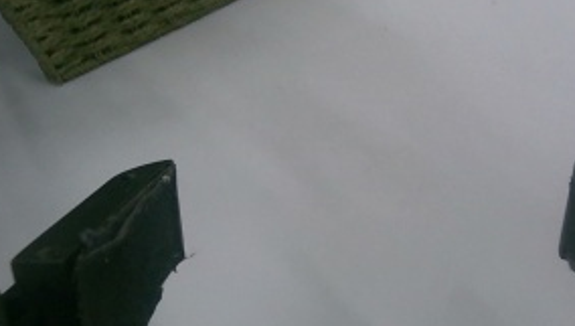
### If you measured straight from pixel <215, 288> to pixel <51, 100> with a ruler, what would you get in mm? Return JSON.
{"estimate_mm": 176}

### whats closer to the camera pixel <363, 292> or pixel <379, 13>
Return JSON.
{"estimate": "pixel <363, 292>"}

### How far is pixel <339, 215> from pixel <363, 292> in mm? Return JSON.
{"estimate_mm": 40}

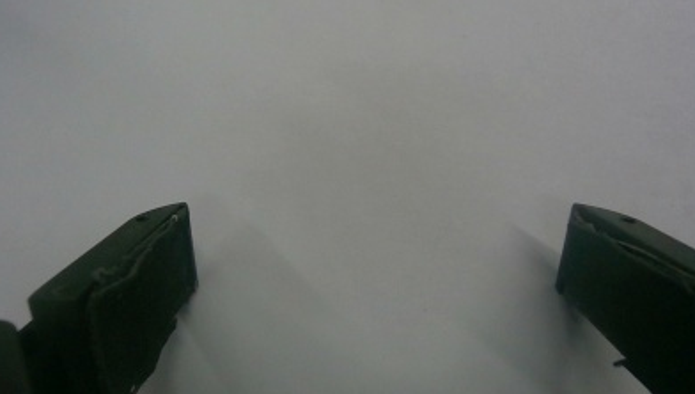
### If you measured straight from pixel <204, 0> to pixel <392, 364> with a ruler, what would you get in mm? Return JSON.
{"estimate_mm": 148}

### whats closer to the camera pixel <486, 59> or pixel <392, 364>
Return JSON.
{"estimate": "pixel <392, 364>"}

### How far is pixel <389, 0> from pixel <273, 306> in mm? Return JSON.
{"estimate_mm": 122}

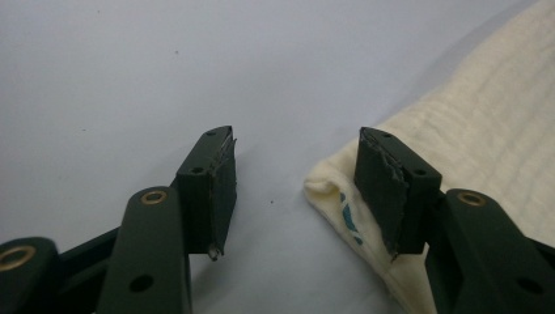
### If you measured straight from pixel <242, 143> to pixel <266, 242> with a ruler, what would you get in mm? Return JSON.
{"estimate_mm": 41}

### How far is pixel <233, 195> from pixel <231, 85> in mm? Return JSON.
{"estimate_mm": 57}

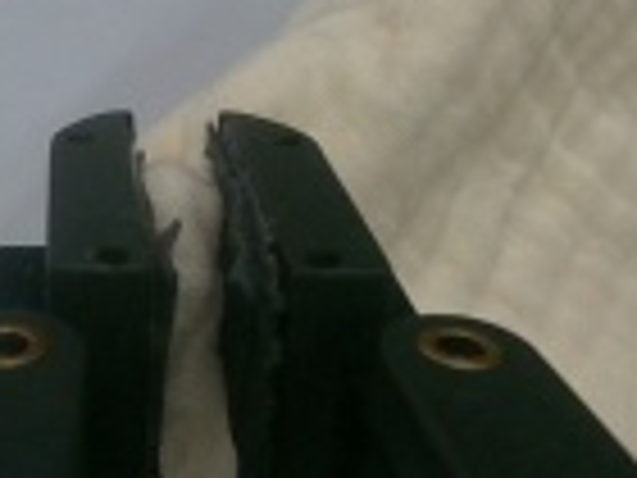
### If you measured straight from pixel <188, 239> to pixel <116, 25> with a ruler, what would you get in mm? Return JSON.
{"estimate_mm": 87}

### How far is pixel <325, 389> from pixel <275, 166> in mm? Return JSON.
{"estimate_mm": 29}

